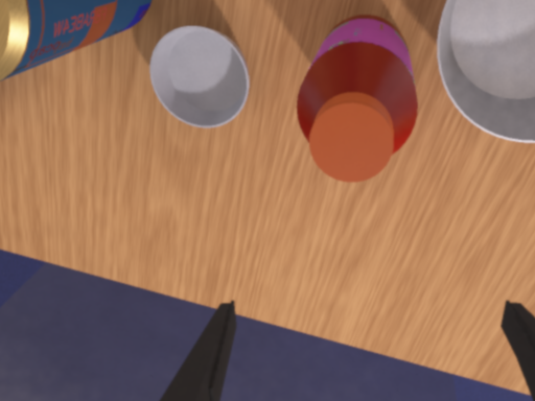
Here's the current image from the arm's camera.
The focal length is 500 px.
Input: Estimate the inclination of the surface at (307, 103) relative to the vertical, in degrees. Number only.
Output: 27
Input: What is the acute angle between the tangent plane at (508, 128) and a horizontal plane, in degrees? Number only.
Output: 78
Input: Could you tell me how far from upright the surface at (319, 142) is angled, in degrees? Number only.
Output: 90
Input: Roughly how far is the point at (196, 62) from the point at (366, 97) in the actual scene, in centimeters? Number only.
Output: 15.0
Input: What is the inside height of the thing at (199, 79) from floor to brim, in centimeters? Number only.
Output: 1.5
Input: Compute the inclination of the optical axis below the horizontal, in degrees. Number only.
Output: 59
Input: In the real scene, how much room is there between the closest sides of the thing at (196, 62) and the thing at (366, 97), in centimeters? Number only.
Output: 3.7
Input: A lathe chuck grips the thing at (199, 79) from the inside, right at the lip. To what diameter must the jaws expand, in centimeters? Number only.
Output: 5.4
